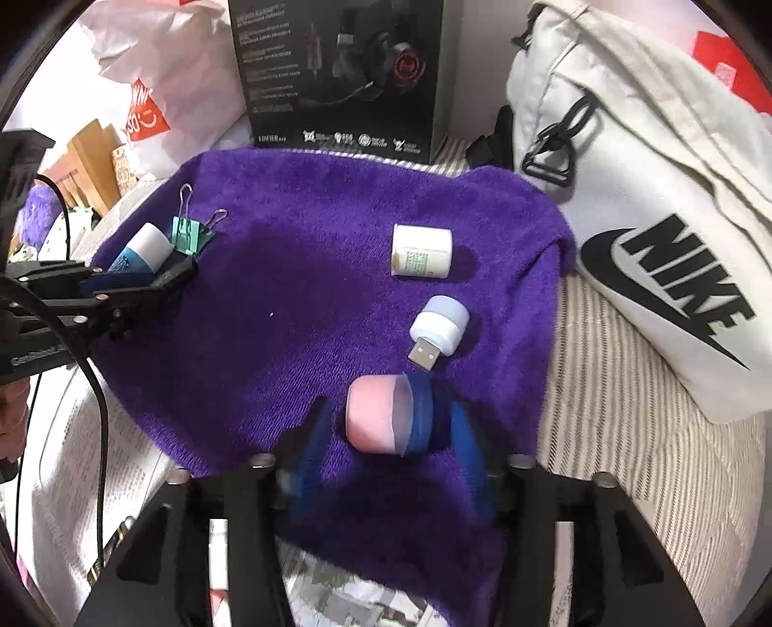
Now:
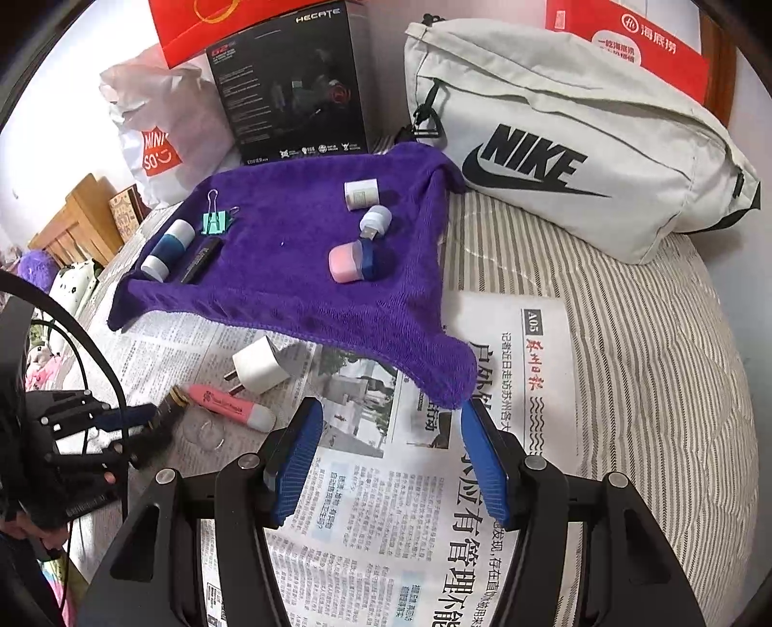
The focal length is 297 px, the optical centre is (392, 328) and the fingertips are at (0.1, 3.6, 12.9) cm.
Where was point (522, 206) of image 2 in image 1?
[639, 327]
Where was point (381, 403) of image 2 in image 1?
out of view
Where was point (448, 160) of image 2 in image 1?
[566, 228]
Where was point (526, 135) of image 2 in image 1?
[702, 249]
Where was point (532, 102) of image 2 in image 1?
[717, 196]
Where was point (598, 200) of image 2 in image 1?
[734, 366]
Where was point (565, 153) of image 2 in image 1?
[736, 299]
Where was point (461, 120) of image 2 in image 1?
[613, 177]
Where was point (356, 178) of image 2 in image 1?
[412, 212]
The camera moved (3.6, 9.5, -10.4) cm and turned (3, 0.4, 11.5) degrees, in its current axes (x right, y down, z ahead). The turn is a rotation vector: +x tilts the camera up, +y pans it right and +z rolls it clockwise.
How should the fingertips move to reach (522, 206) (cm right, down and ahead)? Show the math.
Match in image 1: (639, 327)
Lens distortion: too large to triangulate
Estimated depth ≈ 25.6 cm
Right of the camera ≈ 12.8 cm
Down from the camera ≈ -12.0 cm
From the fingertips = (right, down, depth) - fingertips = (12.8, -12.0, 25.6) - (0.1, 3.6, 12.9) = (12.7, -15.6, 12.7) cm
If I closed now, would that point be between the fingertips? no
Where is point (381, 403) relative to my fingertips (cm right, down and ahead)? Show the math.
Match in image 1: out of view, so can't triangulate
Estimated depth ≈ 17.6 cm
Right of the camera ≈ -0.7 cm
Down from the camera ≈ 4.6 cm
From the fingertips = (right, down, depth) - fingertips = (-0.7, 4.6, 17.6) - (0.1, 3.6, 12.9) = (-0.8, 1.0, 4.7) cm
If I closed now, would that point be between the fingertips? no
